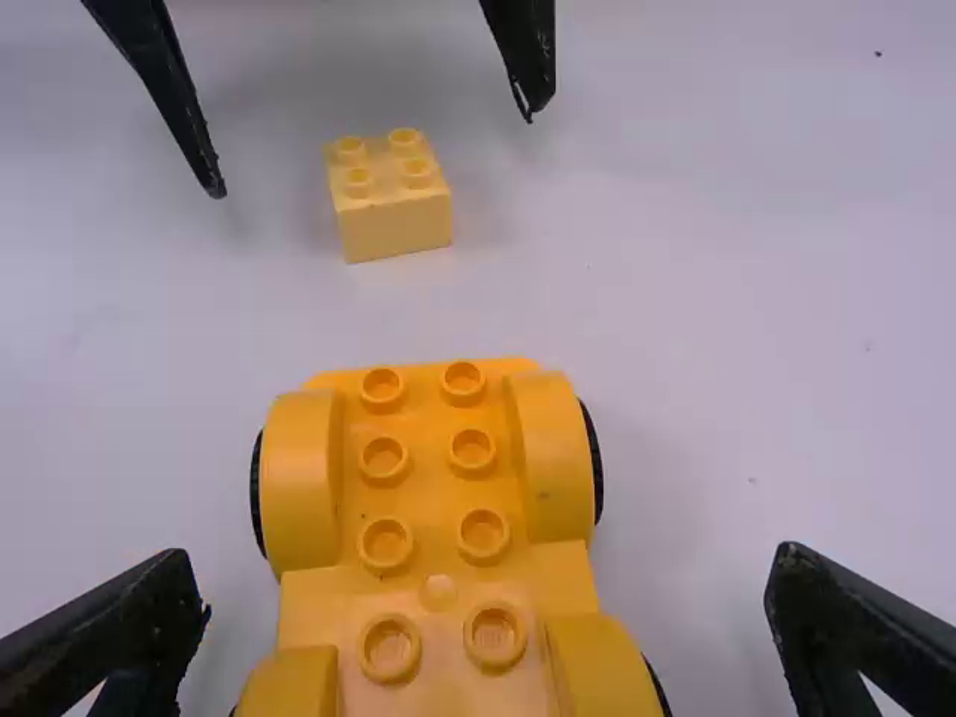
the yellow block at (390,190)_width = 3.3 centimeters
lens-to-yellow block at (390,190) distance = 17.0 centimeters
